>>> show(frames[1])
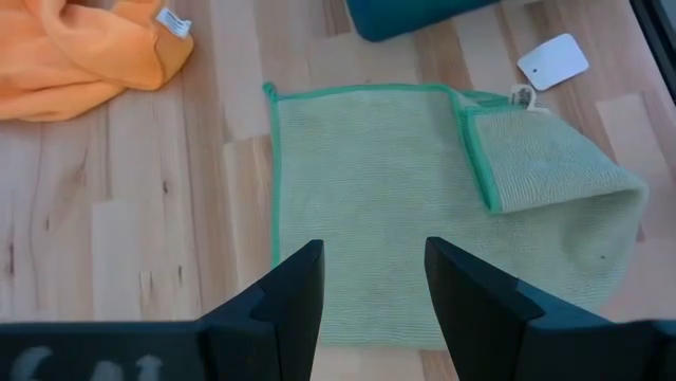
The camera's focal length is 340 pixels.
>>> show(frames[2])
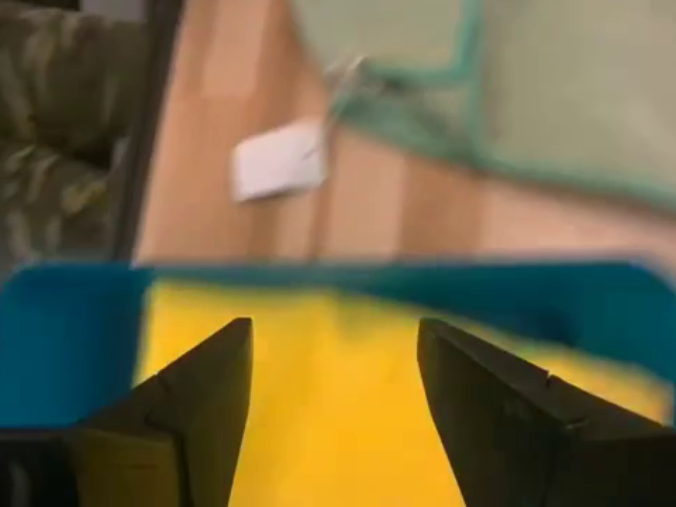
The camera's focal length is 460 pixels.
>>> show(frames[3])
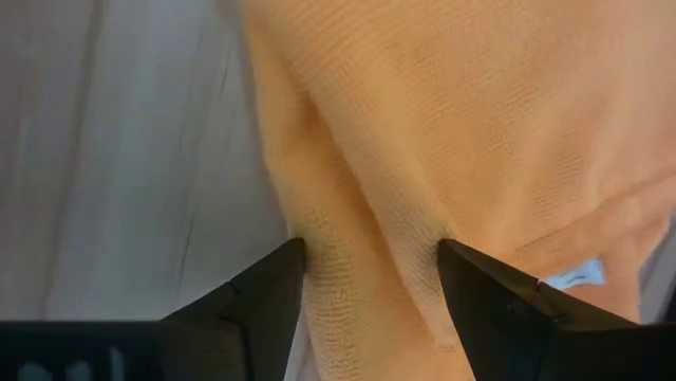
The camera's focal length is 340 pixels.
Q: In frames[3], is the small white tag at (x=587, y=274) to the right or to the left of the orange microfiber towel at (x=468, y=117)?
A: right
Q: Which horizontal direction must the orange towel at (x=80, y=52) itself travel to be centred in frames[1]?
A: right
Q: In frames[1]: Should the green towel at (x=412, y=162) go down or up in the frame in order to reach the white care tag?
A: up
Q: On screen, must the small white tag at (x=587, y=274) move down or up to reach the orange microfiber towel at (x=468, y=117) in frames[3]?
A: up
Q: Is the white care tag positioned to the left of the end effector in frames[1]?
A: no
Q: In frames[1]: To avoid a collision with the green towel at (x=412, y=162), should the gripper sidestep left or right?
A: left
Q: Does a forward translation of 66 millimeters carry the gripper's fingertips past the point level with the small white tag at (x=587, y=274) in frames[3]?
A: yes
